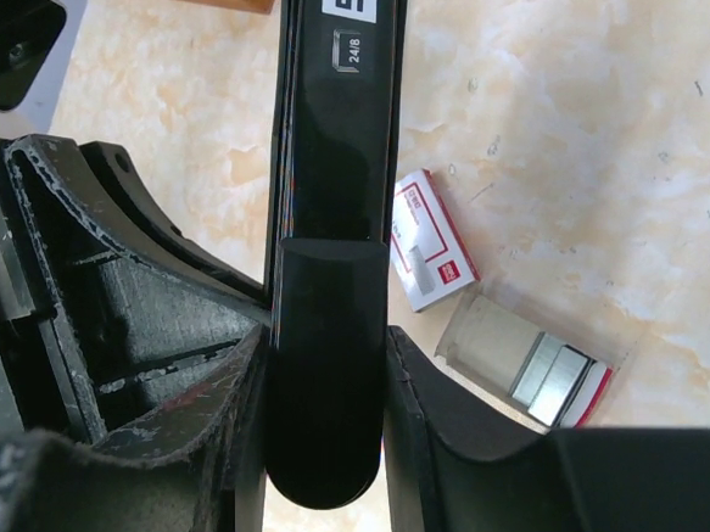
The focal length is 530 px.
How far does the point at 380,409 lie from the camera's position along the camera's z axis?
0.412 feet

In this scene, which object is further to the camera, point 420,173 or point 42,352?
point 420,173

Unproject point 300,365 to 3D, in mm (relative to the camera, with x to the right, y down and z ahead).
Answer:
(-13, 23, 122)

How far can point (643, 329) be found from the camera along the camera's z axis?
9.04 inches

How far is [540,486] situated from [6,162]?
15.5 cm

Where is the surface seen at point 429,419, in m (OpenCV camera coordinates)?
(0.012, 0.024, 0.082)

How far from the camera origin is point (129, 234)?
0.153 m

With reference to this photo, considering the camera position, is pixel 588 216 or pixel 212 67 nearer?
pixel 588 216

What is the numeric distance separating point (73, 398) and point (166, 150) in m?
0.334

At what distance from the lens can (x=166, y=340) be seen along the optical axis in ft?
0.512

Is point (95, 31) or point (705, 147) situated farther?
point (95, 31)

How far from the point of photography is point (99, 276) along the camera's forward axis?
6.03 inches

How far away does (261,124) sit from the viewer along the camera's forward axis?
1.241 ft

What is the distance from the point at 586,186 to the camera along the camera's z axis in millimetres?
248

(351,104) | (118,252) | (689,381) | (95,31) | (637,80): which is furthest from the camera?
(95,31)

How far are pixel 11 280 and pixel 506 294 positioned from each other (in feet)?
0.691

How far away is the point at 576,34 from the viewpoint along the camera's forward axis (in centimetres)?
25.6

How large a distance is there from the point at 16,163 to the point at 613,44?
0.820 feet

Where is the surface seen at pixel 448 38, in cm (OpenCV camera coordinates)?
(5.3, -12.9, 29.6)

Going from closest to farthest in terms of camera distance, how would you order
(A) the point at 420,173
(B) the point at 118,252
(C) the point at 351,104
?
(C) the point at 351,104 < (B) the point at 118,252 < (A) the point at 420,173

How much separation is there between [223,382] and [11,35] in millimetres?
134

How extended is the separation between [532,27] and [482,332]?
0.159m

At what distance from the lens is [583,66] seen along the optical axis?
0.829 feet
